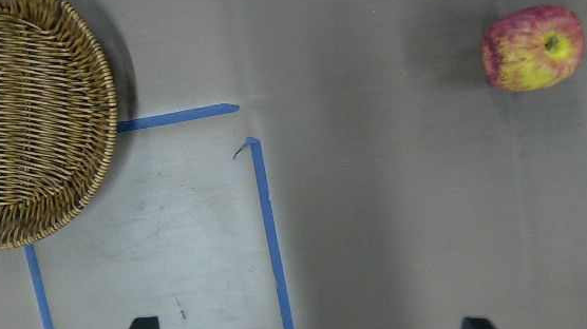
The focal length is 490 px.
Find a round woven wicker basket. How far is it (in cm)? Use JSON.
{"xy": [8, 54], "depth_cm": 44.8}
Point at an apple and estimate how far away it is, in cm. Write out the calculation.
Position in the image: (534, 46)
Edge pixels: (525, 8), (541, 88)
Apparent size = √((541 - 525)² + (88 - 8)²) = 82 px
True size ≈ 6.5 cm
Distance from the camera = focal length · true size / apparent size = 490 · 6.5 / 82 = 38.8 cm
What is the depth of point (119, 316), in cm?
49.1
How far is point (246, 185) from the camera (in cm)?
46.8
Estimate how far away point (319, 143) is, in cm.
46.1
